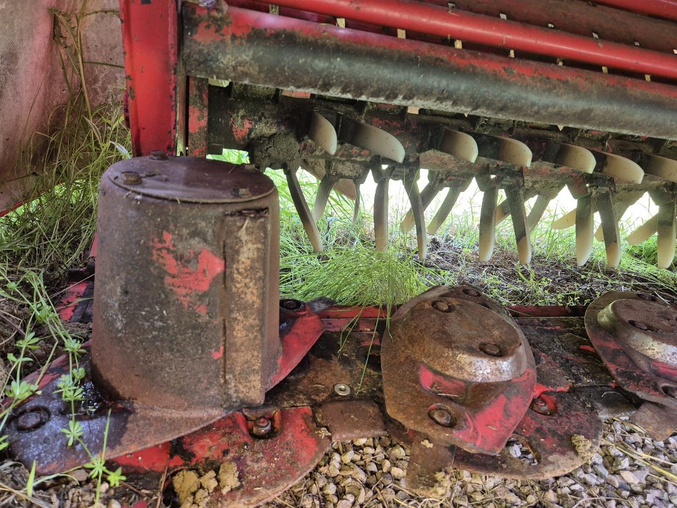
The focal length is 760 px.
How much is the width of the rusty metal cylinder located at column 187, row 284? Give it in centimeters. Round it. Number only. 21
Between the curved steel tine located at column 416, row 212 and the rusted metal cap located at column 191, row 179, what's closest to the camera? rusted metal cap
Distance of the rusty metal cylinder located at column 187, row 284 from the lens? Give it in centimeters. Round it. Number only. 85
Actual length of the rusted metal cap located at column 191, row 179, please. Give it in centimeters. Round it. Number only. 19
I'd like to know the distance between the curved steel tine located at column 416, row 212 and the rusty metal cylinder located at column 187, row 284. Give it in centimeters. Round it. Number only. 53
